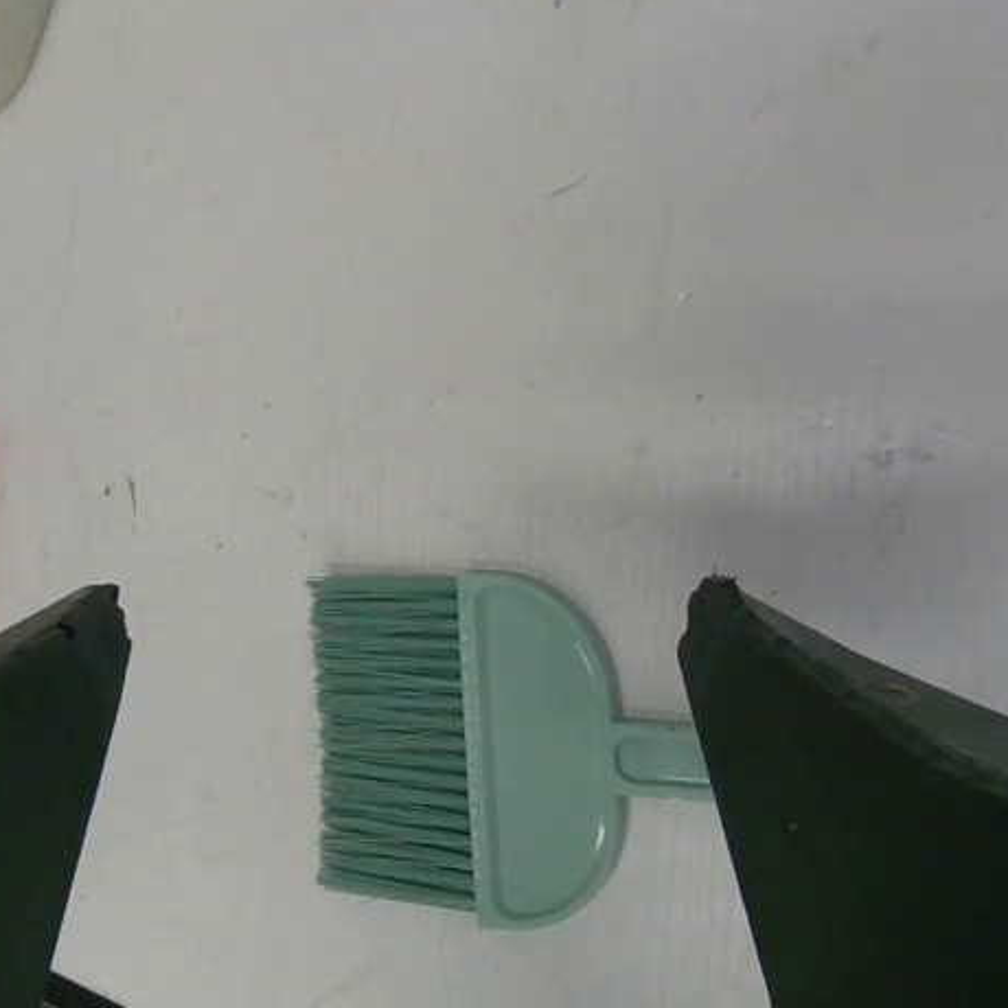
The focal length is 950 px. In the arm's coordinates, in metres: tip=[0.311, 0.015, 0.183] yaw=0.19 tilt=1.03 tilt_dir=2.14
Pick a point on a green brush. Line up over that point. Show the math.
Green brush: at (485, 757)
Spot straight below the gripper: (697, 564)
Gap right in the image: about -0.073 m
Gap up in the image: about -0.067 m
Image right, in the arm's axes = (cos(yaw), sin(yaw)) = (cos(0.19), sin(0.19)) = (0.982, 0.189)
Image up, in the arm's axes = (-sin(yaw), cos(yaw)) = (-0.189, 0.982)
Move = gap right * image right + gap up * image up = -0.073 * (0.982, 0.189) + (-0.067) * (-0.189, 0.982) = (-0.059, -0.080) m
Target = tip + move = (0.311, 0.015) + (-0.059, -0.080) = (0.252, -0.065) m
Length of the move = sqrt((-0.059)^2 + (-0.080)^2) = 0.099 m
Lined up already (within 0.02 m)? 0.099 >= 0.02, so no
